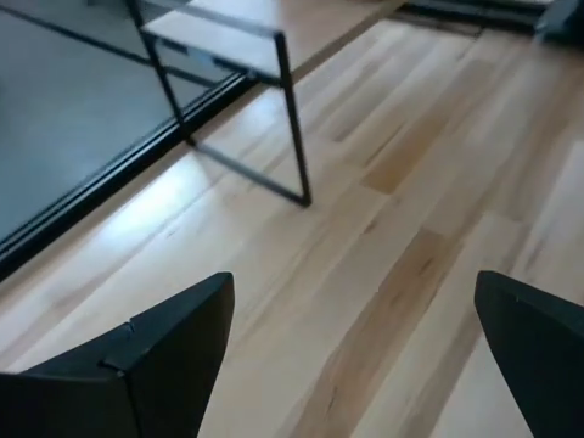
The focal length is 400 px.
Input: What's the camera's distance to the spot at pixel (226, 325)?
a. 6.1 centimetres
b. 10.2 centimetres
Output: b
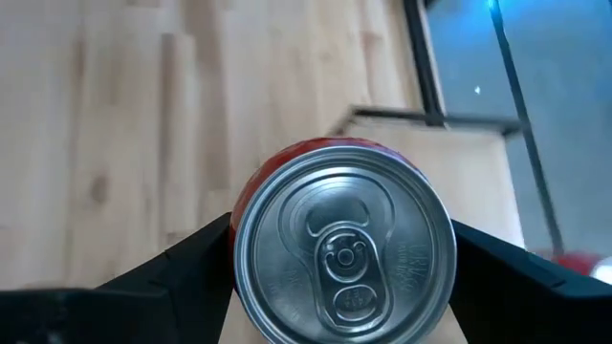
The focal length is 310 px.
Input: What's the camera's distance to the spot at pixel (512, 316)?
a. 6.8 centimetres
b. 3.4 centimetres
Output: a
